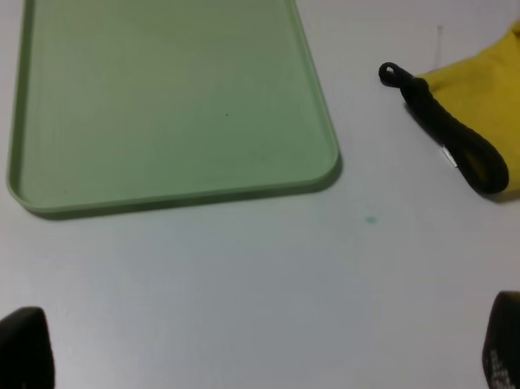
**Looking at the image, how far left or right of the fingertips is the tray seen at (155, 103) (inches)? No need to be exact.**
left 3 in

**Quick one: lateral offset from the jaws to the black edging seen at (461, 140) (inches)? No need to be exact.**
right 7 in

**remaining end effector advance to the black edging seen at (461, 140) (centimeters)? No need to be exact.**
approximately 32 cm

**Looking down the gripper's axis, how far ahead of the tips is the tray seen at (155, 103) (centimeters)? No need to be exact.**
approximately 37 cm

